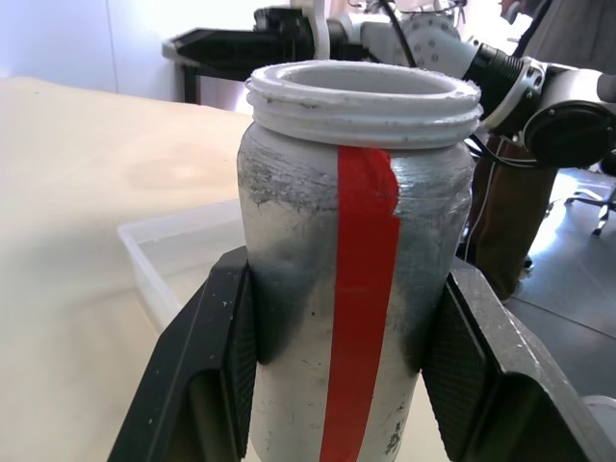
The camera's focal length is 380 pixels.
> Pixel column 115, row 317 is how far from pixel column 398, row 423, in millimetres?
202mm
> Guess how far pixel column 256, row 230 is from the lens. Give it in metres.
0.070m
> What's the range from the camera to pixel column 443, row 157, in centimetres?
6.3cm
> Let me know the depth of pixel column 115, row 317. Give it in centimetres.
23.4cm
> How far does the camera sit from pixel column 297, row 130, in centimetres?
6.0cm
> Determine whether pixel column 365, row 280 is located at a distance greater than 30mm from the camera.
Yes
